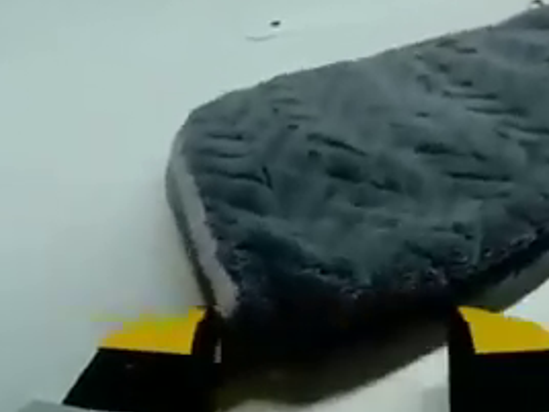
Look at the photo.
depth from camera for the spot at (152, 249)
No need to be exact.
188mm
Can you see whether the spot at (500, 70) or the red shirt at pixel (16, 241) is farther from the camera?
I don't see a red shirt.
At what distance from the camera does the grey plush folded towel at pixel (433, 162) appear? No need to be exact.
173mm
